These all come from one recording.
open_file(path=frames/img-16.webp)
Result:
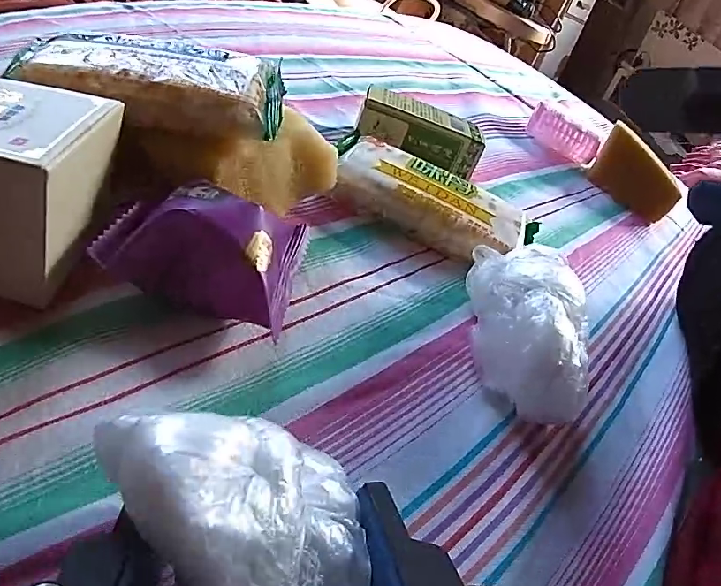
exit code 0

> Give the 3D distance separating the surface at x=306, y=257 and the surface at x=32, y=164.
around 11.0 cm
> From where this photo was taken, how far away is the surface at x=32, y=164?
around 11.3 cm
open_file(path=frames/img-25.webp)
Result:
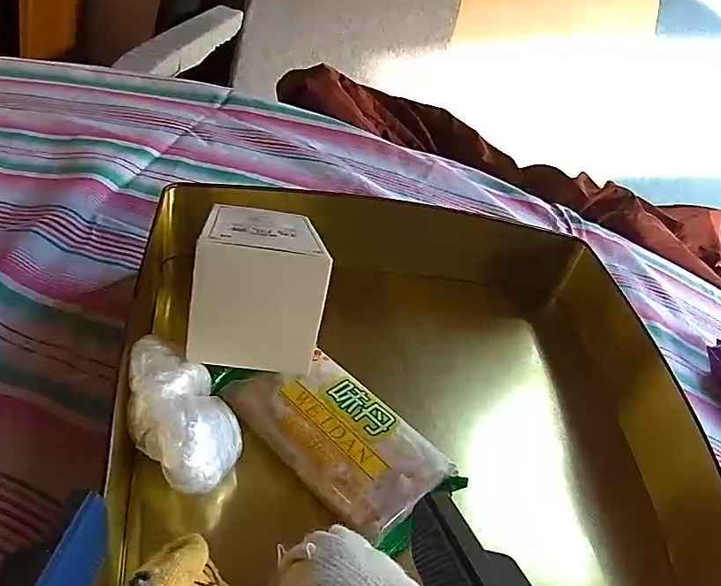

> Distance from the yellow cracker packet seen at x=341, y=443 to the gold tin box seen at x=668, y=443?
around 18.7 cm
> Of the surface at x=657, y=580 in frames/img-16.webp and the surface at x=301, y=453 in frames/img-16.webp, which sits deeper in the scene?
the surface at x=657, y=580 in frames/img-16.webp
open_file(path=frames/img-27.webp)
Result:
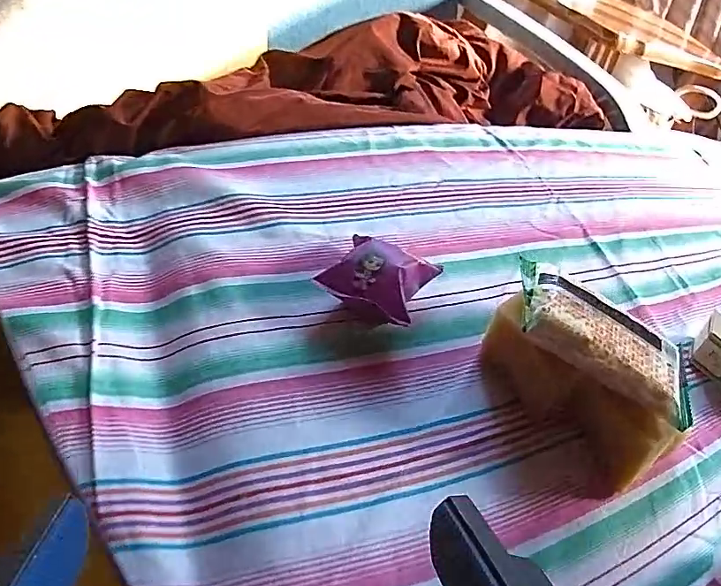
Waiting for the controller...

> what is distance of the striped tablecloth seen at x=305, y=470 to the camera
around 22.5 cm
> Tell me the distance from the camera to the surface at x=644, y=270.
around 38.7 cm
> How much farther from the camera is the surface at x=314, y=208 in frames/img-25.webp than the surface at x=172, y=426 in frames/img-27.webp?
6.9 cm
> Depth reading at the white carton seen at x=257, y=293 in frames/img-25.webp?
around 20.0 cm
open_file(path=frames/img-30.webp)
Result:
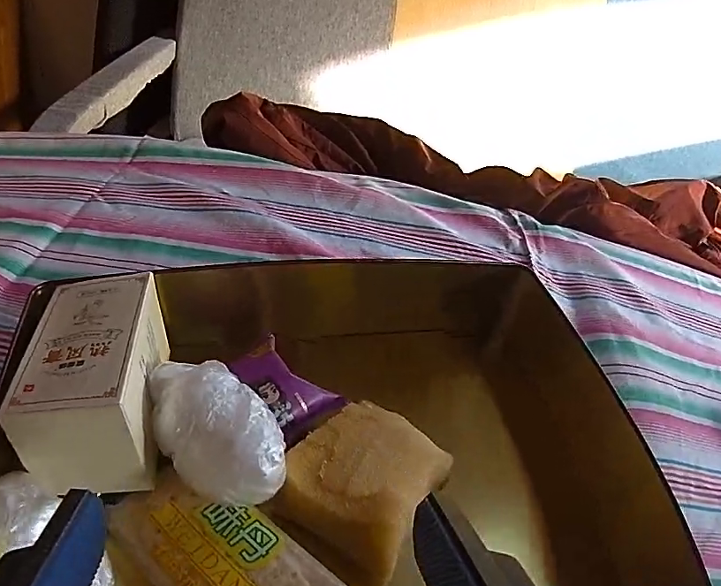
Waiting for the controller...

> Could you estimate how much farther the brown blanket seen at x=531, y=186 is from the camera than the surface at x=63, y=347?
around 29.6 cm
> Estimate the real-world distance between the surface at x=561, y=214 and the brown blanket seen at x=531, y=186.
around 3.9 cm
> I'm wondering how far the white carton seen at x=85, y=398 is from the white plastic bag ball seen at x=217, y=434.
around 5.0 cm
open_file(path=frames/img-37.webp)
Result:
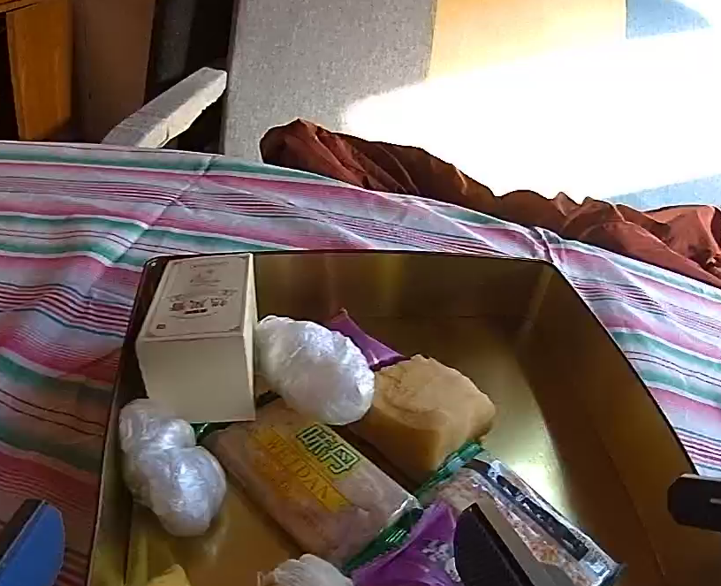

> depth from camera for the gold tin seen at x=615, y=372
around 29.8 cm
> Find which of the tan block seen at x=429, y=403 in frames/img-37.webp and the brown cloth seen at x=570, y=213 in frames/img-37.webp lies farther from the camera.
the brown cloth
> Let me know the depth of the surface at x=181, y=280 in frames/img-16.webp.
around 15.5 cm
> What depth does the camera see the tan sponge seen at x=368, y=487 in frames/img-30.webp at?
around 19.8 cm
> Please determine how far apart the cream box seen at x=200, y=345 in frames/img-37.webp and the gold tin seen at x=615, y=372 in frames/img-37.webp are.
around 23.5 cm
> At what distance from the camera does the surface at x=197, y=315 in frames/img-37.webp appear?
around 25.0 cm
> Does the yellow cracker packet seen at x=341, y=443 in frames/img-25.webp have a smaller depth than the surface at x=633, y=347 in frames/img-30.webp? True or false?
true
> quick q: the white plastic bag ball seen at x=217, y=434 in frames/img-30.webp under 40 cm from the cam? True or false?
true
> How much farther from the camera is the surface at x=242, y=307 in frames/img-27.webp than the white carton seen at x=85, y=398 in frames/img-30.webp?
10.9 cm
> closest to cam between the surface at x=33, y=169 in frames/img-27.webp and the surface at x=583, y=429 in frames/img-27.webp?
the surface at x=583, y=429 in frames/img-27.webp
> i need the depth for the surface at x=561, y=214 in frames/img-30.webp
around 49.1 cm
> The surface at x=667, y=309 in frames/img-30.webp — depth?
around 41.7 cm
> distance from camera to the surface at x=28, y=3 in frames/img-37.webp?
around 91.2 cm
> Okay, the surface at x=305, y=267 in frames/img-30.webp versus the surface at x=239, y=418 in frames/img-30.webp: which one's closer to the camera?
the surface at x=239, y=418 in frames/img-30.webp
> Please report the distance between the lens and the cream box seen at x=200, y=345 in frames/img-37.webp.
around 23.3 cm
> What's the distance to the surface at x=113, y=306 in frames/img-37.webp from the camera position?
around 34.1 cm
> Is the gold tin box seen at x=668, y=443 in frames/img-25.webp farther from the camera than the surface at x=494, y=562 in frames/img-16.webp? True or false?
true
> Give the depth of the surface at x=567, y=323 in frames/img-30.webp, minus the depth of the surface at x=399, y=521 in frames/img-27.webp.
5.4 cm
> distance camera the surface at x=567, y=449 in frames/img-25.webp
around 27.5 cm
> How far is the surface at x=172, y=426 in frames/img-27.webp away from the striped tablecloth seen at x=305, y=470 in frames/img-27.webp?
around 6.7 cm
